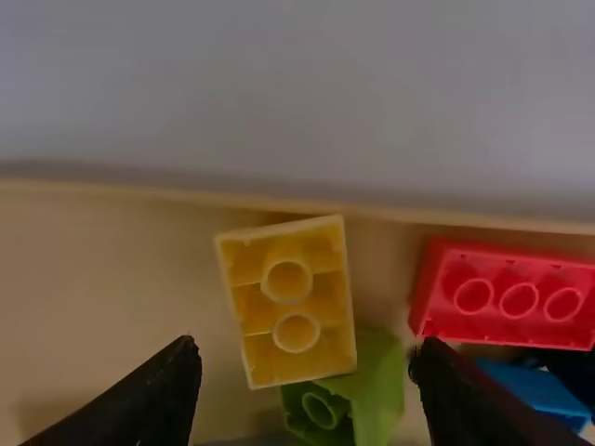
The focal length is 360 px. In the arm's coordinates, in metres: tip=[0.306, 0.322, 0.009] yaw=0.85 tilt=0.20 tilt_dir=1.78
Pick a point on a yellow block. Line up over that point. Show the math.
Yellow block: at (293, 302)
Spot straight below the gripper: (304, 343)
Gap right in the image ≈ -0.003 m
Gap up in the image ≈ 0.014 m
Image right, in the arm's axes = (cos(yaw), sin(yaw)) = (cos(0.85), sin(0.85)) = (0.660, 0.751)
Image up, in the arm's axes = (-sin(yaw), cos(yaw)) = (-0.751, 0.660)
Move = gap right · image right + gap up · image up = -0.003 · (0.660, 0.751) + 0.014 · (-0.751, 0.660) = (-0.012, 0.007) m
New position = tip + move = (0.306, 0.322) + (-0.012, 0.007) = (0.294, 0.329) m
Length of the move = √((-0.012)² + 0.007²) = 0.014 m
Lined up before moving (within 0.02 m)? 0.014 < 0.02, so yes
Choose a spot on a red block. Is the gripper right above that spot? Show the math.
Red block: at (511, 293)
Spot straight below the gripper: (304, 343)
Gap right in the image ≈ 0.068 m
Gap up in the image ≈ 0.005 m
Image right, in the arm's axes = (cos(yaw), sin(yaw)) = (cos(0.85), sin(0.85)) = (0.660, 0.751)
Image up, in the arm's axes = (-sin(yaw), cos(yaw)) = (-0.751, 0.660)
Move = gap right · image right + gap up · image up = 0.068 · (0.660, 0.751) + 0.005 · (-0.751, 0.660) = (0.041, 0.054) m
New position = tip + move = (0.306, 0.322) + (0.041, 0.054) = (0.347, 0.376) m
Length of the move = √(0.041² + 0.054²) = 0.068 m
Lined up (within 0.02 m)? 0.068 ≥ 0.02, so no
